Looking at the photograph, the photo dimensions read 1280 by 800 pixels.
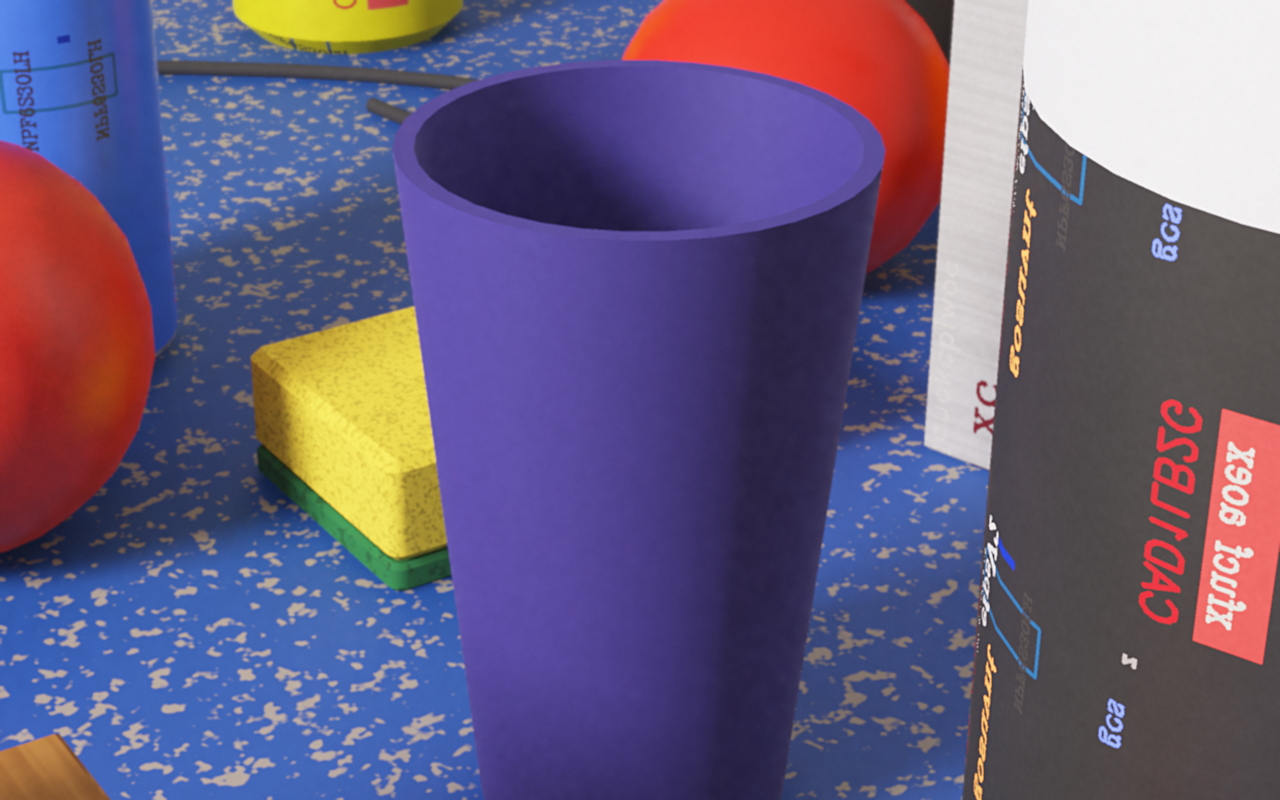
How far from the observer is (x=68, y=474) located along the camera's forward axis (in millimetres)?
455

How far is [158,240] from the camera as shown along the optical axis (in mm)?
539

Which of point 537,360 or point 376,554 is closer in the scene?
point 537,360

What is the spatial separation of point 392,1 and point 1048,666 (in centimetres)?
48.4

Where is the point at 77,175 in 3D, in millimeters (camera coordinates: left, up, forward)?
(113, 45, 515)

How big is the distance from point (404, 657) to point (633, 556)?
0.321ft

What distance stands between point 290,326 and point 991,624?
31.0 cm

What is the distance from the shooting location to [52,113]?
1.664ft

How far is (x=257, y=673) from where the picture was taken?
0.445 metres

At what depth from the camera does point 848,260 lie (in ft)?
1.173

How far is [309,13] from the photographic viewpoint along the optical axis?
2.359 feet

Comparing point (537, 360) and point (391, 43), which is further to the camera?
point (391, 43)

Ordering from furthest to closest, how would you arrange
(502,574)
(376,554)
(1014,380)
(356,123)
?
(356,123) > (376,554) > (502,574) > (1014,380)

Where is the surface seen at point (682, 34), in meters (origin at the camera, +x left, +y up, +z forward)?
(-0.009, 0.079, 0.557)

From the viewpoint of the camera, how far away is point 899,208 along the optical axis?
1.836ft

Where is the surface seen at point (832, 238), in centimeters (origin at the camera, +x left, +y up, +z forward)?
(-2.6, 2.2, 35.1)

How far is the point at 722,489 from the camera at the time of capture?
0.361m

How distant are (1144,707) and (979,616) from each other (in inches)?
1.48

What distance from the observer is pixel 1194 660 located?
0.253m

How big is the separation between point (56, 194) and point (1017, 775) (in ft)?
0.792

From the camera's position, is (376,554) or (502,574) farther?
(376,554)

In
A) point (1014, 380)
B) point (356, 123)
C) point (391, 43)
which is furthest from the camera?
point (391, 43)

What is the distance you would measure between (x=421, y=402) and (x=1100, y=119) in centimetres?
25.1
